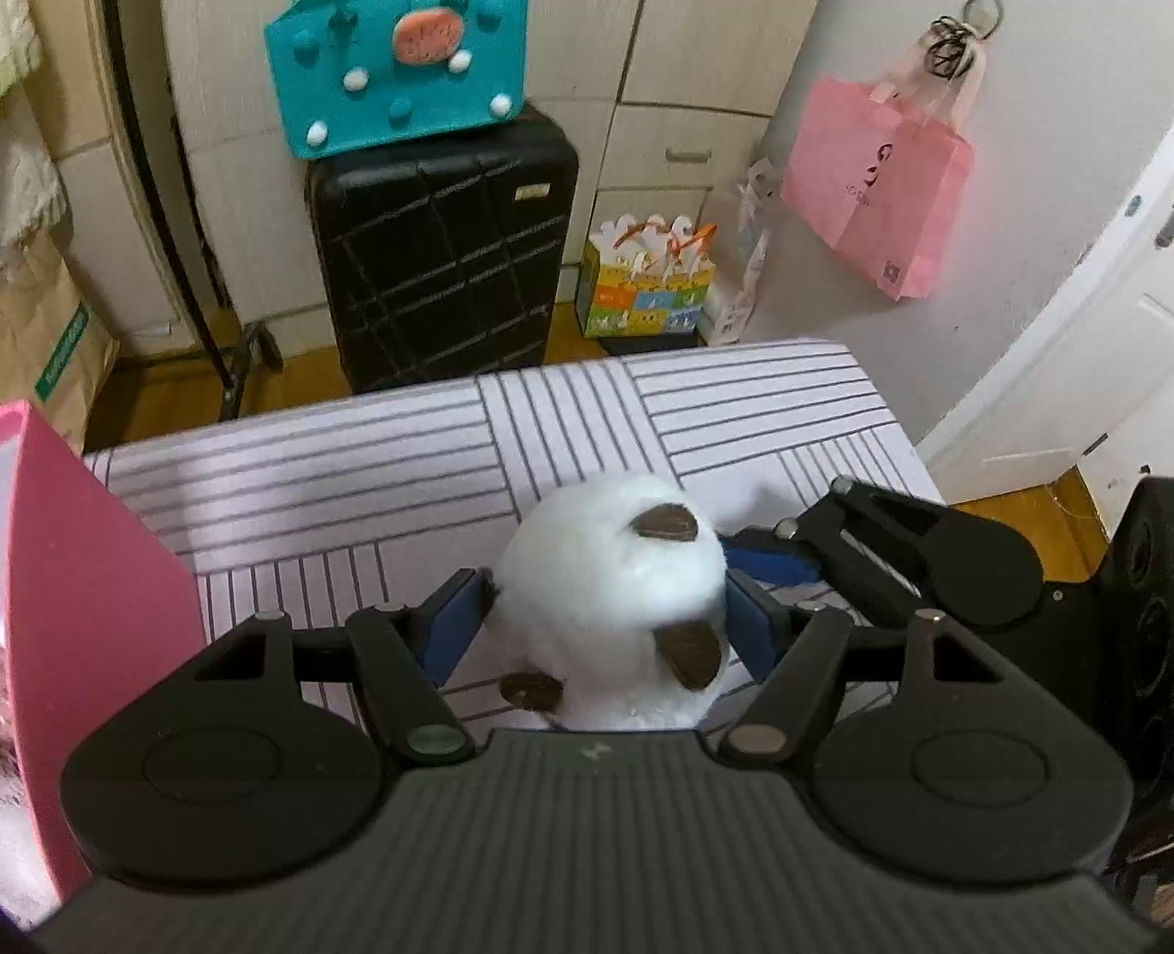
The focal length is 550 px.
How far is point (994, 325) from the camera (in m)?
0.589
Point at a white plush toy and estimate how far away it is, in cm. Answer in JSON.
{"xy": [608, 579], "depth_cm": 13.7}
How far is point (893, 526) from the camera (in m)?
0.161
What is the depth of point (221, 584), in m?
0.168
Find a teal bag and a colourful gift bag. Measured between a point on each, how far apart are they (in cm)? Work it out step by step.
Teal bag: at (396, 66), depth ≈ 47.6 cm
Colourful gift bag: at (646, 287), depth ≈ 104.8 cm
Offset in the image plane ≈ 34.6 cm
Depth offset = 104.8 - 47.6 = 57.2 cm
Total distance = sqrt(offset in the image plane^2 + depth offset^2) = sqrt(34.6^2 + 57.2^2) = 66.9 cm
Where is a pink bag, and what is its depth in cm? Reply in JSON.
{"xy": [880, 183], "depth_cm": 65.0}
